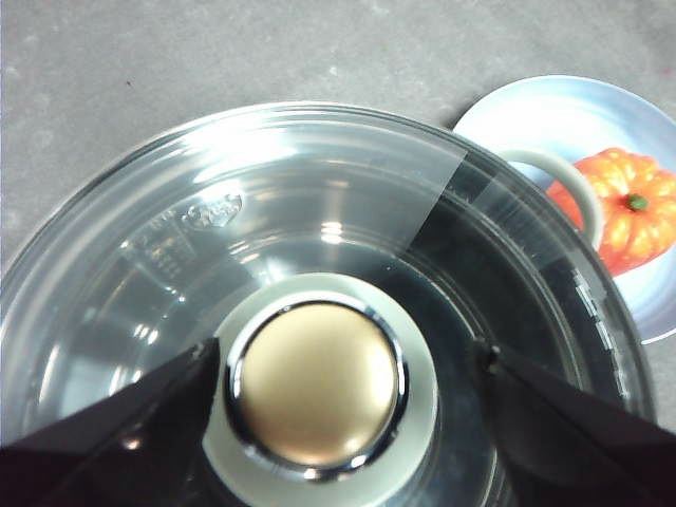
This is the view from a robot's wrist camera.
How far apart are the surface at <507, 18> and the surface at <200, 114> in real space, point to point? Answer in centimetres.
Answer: 27.3 cm.
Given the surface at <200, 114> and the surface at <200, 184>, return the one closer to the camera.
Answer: The surface at <200, 184>.
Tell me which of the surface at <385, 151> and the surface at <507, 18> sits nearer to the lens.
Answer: The surface at <385, 151>.
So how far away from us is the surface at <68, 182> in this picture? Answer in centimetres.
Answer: 34.2 cm.
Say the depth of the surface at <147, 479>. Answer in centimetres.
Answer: 9.3 cm.
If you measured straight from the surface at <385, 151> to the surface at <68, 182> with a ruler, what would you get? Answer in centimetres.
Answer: 25.3 cm.
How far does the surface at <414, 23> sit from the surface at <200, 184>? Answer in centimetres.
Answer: 29.0 cm.
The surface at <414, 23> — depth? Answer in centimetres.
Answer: 40.9 cm.
